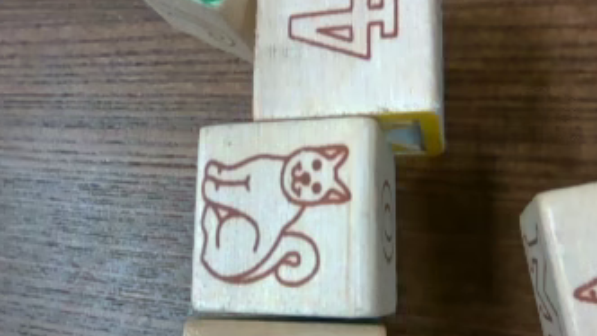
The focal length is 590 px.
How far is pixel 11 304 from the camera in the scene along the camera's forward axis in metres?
0.136

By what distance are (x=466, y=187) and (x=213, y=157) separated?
5.0 cm

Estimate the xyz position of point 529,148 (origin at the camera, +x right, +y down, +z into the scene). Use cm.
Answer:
(4.4, -0.4, 11.2)

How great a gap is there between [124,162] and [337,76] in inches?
2.54

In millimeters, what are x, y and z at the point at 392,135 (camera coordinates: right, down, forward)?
(16, -6, 101)

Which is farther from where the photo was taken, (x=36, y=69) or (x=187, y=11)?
(x=36, y=69)

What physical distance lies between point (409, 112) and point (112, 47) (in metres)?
0.085

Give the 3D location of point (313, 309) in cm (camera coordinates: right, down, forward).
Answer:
(0.2, 2.1, 8.5)

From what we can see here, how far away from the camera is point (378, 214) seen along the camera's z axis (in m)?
0.089

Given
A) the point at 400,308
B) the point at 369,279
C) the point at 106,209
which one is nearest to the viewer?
the point at 369,279

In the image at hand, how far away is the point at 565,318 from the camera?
0.256ft

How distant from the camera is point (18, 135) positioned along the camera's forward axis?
0.146 meters

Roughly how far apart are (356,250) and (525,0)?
6.7cm

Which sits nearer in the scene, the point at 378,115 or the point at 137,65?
the point at 378,115

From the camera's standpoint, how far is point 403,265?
0.113 m

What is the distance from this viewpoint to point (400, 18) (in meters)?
0.092

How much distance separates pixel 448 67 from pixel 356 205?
1.85 inches

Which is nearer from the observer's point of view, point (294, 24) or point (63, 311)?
point (294, 24)

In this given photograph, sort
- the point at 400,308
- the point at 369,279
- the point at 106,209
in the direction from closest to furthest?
the point at 369,279, the point at 400,308, the point at 106,209

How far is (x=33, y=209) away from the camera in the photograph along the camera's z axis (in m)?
0.140

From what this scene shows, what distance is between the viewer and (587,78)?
0.365ft

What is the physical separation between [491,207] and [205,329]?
58 mm

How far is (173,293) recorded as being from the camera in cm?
12.5
